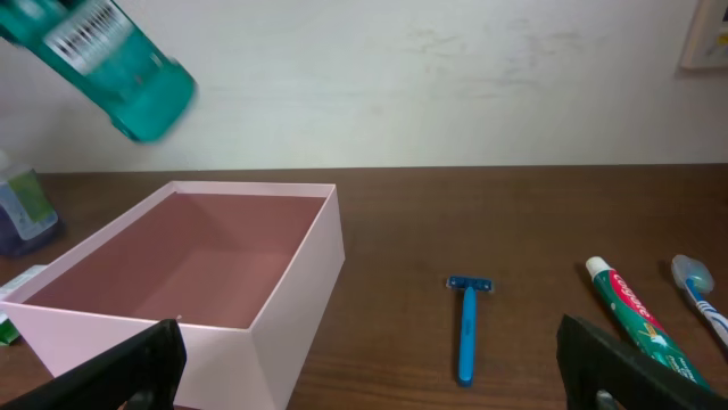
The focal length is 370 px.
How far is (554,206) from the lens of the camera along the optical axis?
47.5 cm

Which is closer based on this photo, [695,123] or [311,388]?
[311,388]

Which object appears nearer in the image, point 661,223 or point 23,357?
point 23,357

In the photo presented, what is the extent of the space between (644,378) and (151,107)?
319mm

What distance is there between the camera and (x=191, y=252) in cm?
44.7

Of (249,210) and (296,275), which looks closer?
(296,275)

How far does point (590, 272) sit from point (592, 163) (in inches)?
11.96

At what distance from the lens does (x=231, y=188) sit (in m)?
0.407

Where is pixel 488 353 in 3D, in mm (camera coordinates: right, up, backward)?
(101, -119, -291)

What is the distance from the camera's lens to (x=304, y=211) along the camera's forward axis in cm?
40.0

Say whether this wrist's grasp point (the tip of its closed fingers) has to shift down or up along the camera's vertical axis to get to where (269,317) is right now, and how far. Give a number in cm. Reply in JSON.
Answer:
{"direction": "down", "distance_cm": 4.1}

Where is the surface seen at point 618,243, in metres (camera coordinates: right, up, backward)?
(0.280, -0.043, -0.398)

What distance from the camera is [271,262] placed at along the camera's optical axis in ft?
1.374

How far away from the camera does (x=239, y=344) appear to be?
0.755 ft

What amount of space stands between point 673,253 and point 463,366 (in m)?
0.280

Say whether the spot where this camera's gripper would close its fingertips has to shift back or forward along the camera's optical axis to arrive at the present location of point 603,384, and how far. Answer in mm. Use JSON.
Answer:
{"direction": "back", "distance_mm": 23}

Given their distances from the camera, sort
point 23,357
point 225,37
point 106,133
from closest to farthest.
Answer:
point 23,357
point 225,37
point 106,133

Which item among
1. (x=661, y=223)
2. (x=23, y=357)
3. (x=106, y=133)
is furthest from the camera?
(x=106, y=133)

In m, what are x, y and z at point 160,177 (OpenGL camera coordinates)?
(-0.372, 0.049, -0.683)

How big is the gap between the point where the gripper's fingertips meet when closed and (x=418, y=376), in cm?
21.1

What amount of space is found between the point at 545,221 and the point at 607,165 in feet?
0.716

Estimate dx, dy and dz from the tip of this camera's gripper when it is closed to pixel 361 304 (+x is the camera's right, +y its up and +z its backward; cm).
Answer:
(0.1, -6.0, -25.4)

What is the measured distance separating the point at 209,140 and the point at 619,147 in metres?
0.674

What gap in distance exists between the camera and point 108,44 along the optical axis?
25.7 cm

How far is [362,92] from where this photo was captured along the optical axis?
0.577m

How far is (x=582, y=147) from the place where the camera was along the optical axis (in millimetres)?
565

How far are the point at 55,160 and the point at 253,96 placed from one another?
46.9cm
